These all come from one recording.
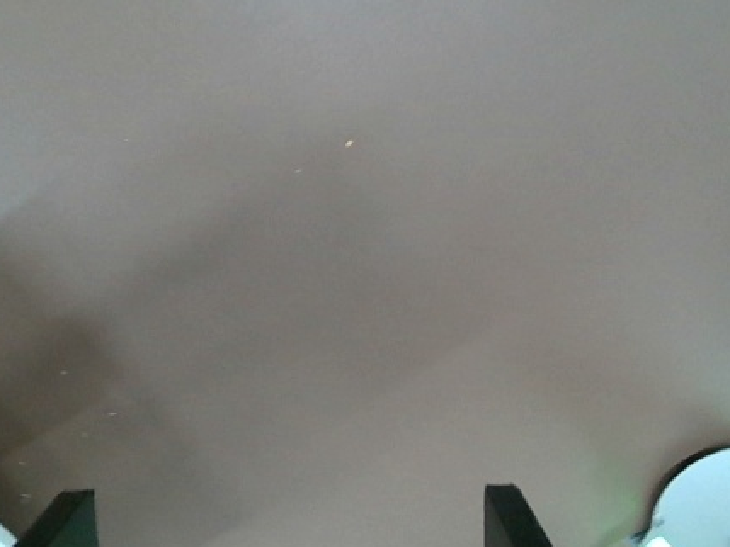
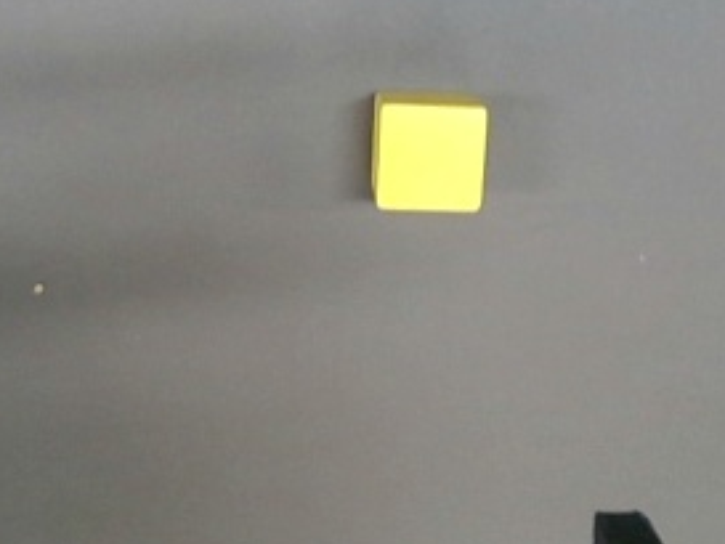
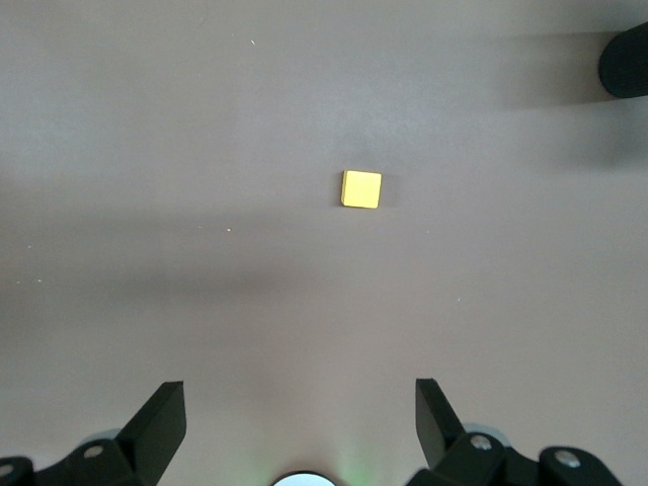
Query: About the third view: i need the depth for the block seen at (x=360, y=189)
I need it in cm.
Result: Around 56 cm
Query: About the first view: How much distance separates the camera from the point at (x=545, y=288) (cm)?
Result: Around 58 cm
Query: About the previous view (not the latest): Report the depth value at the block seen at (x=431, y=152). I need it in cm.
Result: Around 47 cm
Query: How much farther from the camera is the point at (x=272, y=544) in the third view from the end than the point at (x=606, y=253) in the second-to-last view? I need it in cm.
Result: 11 cm
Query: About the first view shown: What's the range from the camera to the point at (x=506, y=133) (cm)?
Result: Around 52 cm
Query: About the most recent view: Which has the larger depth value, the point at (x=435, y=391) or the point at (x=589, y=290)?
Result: The point at (x=589, y=290)
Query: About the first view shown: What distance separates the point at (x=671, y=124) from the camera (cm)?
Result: Around 54 cm
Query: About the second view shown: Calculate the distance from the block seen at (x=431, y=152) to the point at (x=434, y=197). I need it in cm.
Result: Around 2 cm
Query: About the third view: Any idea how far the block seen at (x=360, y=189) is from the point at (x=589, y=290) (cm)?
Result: Around 43 cm
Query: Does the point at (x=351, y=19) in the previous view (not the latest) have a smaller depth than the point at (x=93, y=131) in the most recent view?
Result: Yes
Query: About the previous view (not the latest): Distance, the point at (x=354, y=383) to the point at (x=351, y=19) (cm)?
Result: Around 19 cm
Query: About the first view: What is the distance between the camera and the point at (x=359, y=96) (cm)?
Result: Around 50 cm
